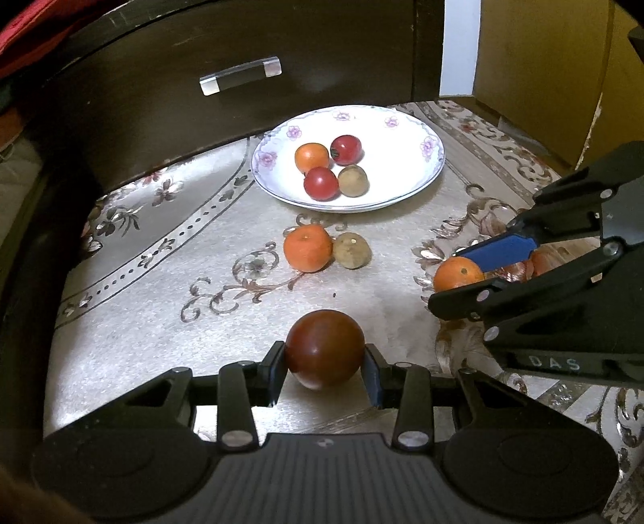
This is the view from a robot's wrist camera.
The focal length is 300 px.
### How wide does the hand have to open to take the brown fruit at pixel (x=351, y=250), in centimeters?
My estimate is 2.5 centimeters.

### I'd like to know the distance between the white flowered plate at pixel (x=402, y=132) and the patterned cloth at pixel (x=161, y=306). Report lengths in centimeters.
Close to 28.6 centimeters.

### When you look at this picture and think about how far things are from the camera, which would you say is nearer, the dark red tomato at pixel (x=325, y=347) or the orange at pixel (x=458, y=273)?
The dark red tomato, it seems.

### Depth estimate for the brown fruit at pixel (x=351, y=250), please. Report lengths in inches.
Looks like 8.0 inches.

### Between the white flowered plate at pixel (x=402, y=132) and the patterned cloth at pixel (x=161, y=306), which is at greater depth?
The white flowered plate.

